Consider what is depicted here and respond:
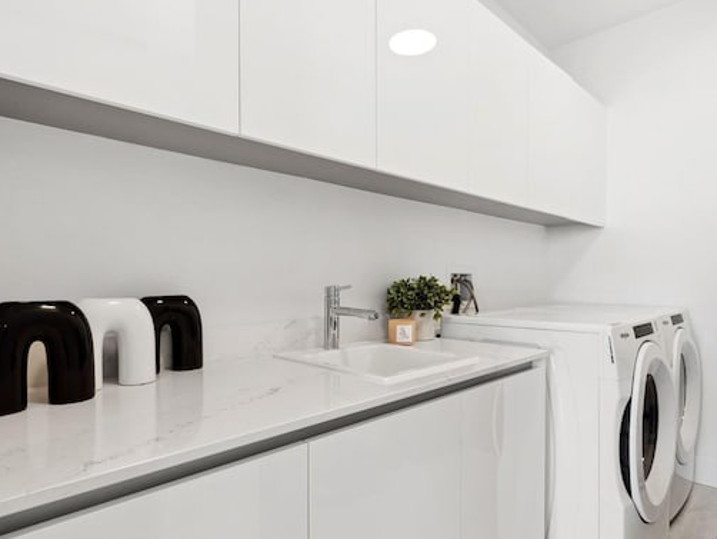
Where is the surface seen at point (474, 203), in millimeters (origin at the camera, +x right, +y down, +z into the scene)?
(524, -292, 2053)

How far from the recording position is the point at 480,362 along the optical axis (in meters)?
1.33

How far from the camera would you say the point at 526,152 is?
2.05 metres

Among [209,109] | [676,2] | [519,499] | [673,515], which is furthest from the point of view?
[676,2]

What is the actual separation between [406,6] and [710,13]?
7.02 feet

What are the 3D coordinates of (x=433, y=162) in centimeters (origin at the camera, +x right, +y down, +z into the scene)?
(25, -36, 155)

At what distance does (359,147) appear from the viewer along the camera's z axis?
1318 millimetres

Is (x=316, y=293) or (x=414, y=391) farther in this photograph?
(x=316, y=293)

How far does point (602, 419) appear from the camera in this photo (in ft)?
4.89

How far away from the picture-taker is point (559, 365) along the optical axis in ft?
5.21

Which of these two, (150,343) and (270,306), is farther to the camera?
(270,306)

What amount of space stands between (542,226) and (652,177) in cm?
67

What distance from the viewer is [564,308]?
8.38ft

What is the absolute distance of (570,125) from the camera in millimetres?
2429

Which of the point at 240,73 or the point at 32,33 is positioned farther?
the point at 240,73

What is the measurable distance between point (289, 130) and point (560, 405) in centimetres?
129

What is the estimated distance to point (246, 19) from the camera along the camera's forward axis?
1073mm

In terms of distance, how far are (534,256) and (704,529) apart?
1630mm

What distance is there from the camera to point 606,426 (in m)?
1.48

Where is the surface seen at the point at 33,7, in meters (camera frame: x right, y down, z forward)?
(-0.54, -0.43, 0.80)

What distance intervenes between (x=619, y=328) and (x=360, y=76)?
3.86 feet

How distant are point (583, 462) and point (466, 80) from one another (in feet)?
4.64

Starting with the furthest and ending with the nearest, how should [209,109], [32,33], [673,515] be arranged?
[673,515]
[209,109]
[32,33]
